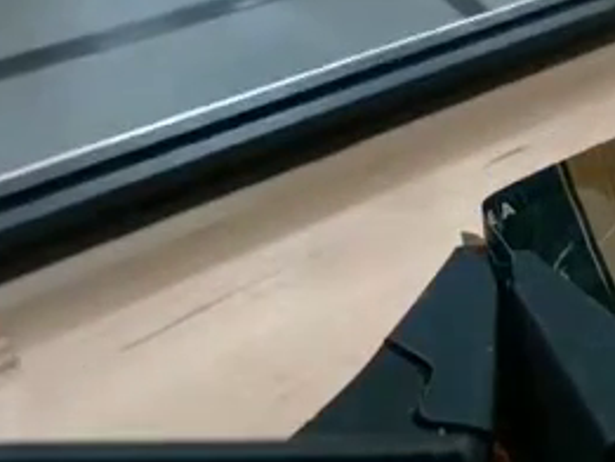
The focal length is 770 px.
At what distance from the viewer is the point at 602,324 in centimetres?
7.8

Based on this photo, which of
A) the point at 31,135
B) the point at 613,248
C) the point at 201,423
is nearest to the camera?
the point at 613,248

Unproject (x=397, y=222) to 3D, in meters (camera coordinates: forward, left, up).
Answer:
(0.245, -0.029, 0.003)

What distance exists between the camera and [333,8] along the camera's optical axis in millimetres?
1718

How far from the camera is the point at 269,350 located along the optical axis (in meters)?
0.22

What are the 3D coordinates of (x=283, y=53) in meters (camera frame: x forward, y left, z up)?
(1.608, 0.046, 0.374)

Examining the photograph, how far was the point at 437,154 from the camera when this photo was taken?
0.866 feet

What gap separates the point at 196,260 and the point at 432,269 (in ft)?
0.23

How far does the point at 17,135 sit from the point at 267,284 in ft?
4.44

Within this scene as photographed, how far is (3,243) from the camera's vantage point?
0.23 metres

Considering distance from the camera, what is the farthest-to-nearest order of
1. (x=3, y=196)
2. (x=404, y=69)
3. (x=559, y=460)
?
(x=404, y=69) → (x=3, y=196) → (x=559, y=460)

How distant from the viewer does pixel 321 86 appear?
0.27 m

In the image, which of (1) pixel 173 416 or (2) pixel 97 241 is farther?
(2) pixel 97 241

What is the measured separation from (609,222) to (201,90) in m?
1.48

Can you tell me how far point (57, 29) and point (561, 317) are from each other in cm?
175.4

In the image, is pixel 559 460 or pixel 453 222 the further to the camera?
pixel 453 222

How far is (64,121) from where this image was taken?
58.96 inches

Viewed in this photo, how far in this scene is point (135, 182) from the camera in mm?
243

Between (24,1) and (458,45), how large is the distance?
5.540 feet

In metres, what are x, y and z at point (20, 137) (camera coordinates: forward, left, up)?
(1.468, 0.508, 0.172)

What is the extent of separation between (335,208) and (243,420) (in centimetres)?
7.6

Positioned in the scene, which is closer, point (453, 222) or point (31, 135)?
point (453, 222)

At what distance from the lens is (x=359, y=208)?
25.0cm
